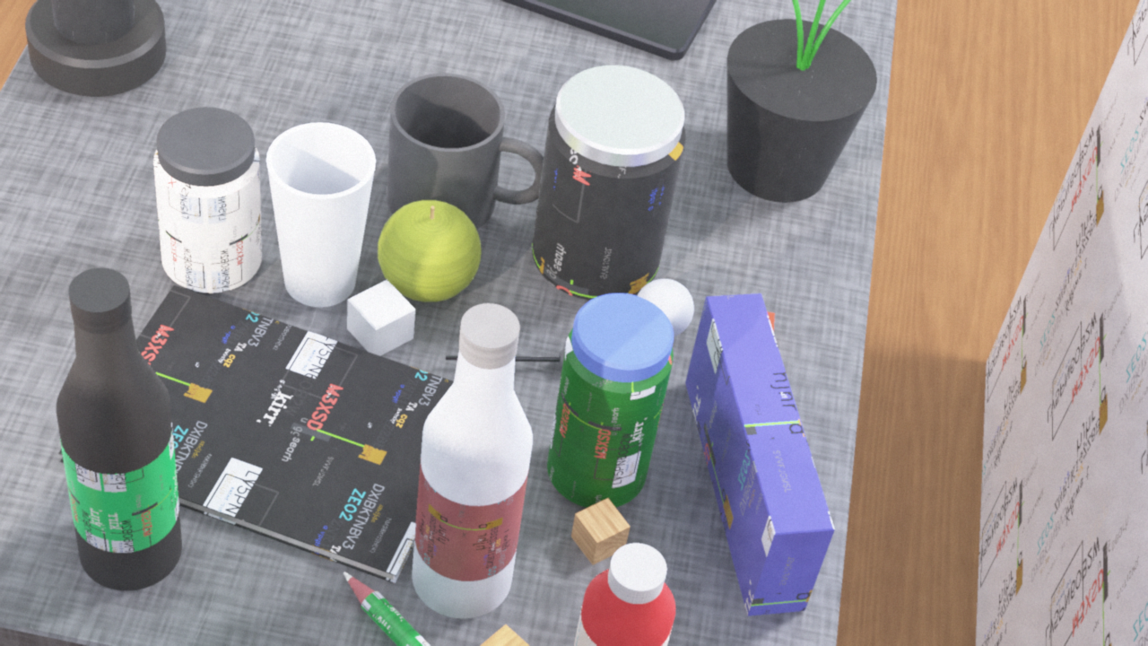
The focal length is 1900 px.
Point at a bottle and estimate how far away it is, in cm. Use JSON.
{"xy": [473, 474], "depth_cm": 101.4}
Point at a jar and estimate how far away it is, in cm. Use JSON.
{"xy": [208, 199], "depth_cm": 119.0}
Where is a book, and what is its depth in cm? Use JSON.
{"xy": [292, 431], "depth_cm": 118.4}
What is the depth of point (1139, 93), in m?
1.741
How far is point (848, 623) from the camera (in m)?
1.965
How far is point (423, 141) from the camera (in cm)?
134.7
